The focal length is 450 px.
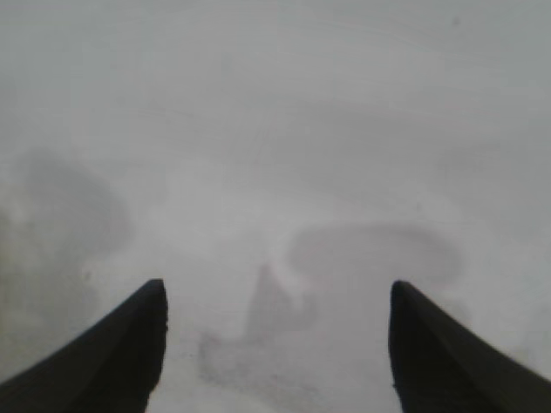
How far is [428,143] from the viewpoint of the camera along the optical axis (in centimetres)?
24.0

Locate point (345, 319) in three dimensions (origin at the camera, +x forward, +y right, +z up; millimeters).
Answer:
(227, 35, -57)

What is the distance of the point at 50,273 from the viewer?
0.267 meters

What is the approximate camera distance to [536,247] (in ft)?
0.717

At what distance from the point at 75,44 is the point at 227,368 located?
23.4cm

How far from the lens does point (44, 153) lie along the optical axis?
289 millimetres

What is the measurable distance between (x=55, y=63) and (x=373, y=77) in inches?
8.37

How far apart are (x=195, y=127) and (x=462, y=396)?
0.734 ft

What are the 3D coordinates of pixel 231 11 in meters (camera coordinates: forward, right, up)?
(0.287, -0.028, 0.126)

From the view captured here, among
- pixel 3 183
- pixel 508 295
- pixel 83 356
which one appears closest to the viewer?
pixel 83 356

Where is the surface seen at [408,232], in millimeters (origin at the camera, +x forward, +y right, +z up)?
(231, 69, -13)

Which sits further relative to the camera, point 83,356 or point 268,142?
point 268,142

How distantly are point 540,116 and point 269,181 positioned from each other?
0.480 ft

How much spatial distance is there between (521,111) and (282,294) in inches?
6.25

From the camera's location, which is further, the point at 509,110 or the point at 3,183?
the point at 3,183

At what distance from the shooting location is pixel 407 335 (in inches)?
4.17

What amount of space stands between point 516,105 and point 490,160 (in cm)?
3.4

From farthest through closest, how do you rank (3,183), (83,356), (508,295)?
(3,183) → (508,295) → (83,356)

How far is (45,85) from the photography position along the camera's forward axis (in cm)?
30.2

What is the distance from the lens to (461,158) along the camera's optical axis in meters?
0.235

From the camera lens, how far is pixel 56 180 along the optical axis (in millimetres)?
283

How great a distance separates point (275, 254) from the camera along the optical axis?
0.243m

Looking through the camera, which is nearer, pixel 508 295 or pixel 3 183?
pixel 508 295
